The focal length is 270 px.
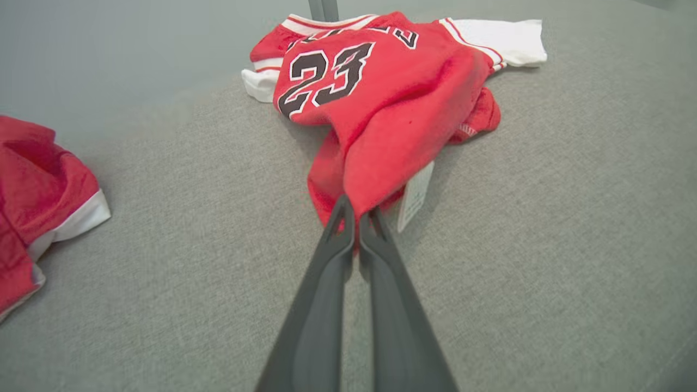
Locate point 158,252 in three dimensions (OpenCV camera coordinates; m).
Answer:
(-0.132, 0.046, 0.182)

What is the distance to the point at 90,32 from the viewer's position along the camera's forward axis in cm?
43.8

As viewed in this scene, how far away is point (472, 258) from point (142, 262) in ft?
0.72

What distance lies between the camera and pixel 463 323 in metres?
0.15

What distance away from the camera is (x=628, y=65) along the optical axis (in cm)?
26.4

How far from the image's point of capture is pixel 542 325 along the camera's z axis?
0.477 ft

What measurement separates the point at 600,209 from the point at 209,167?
29.6 centimetres

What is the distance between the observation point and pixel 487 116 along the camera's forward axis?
8.49 inches

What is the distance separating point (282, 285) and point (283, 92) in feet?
0.48

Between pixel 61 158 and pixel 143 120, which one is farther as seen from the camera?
pixel 143 120

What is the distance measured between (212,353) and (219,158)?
149 mm

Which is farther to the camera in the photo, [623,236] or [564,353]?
[623,236]

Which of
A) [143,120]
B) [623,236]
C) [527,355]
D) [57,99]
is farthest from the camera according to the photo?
[57,99]

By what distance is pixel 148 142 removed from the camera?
0.842 ft

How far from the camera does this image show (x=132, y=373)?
142 mm

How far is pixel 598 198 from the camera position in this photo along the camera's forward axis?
0.18 metres

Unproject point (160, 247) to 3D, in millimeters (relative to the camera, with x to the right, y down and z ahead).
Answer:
(-131, 43, 184)
